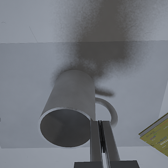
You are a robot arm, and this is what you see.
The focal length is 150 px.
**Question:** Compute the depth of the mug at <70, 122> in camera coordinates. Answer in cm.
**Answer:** 24.0

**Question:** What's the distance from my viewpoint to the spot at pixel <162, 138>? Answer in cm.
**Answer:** 30.6

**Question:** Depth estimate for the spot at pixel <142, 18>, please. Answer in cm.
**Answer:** 20.8

